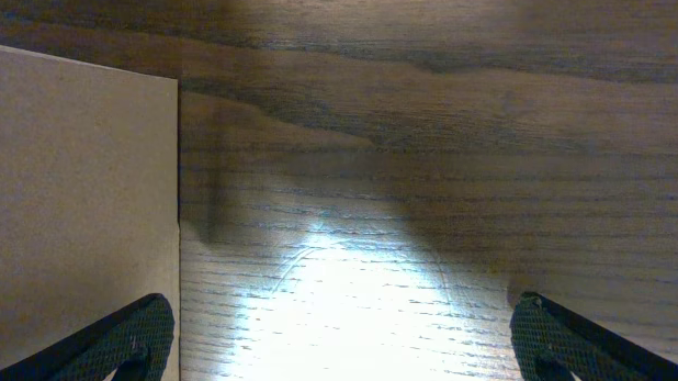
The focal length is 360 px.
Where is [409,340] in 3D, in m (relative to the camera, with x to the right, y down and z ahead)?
(0.022, 0.048, 0.113)

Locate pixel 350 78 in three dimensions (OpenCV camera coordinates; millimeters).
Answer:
(3, -32, 101)

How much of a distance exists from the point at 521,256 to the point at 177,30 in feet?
0.401

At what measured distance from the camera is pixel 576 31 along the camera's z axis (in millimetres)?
89

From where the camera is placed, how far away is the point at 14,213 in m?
0.068

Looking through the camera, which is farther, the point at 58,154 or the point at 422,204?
the point at 422,204

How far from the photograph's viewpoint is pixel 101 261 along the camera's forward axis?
90 millimetres

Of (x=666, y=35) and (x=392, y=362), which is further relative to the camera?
(x=392, y=362)

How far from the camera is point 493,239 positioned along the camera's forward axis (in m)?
0.102

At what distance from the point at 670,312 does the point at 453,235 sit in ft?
0.201

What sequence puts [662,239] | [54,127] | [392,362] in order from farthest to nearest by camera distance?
[392,362] → [662,239] → [54,127]

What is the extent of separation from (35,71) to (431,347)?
0.403 feet

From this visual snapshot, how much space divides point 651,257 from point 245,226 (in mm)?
117

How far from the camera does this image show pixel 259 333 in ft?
0.401

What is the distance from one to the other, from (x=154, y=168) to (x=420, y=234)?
8.1cm

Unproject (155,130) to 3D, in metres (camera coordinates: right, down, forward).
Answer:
(-0.054, -0.018, 0.103)

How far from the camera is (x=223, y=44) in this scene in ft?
0.347

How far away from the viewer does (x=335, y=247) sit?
4.38 inches

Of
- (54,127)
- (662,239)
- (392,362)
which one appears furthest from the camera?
(392,362)

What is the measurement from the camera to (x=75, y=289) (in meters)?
0.083

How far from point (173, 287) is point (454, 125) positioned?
4.10 inches

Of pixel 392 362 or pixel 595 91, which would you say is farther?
pixel 392 362

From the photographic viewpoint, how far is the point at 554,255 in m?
0.100
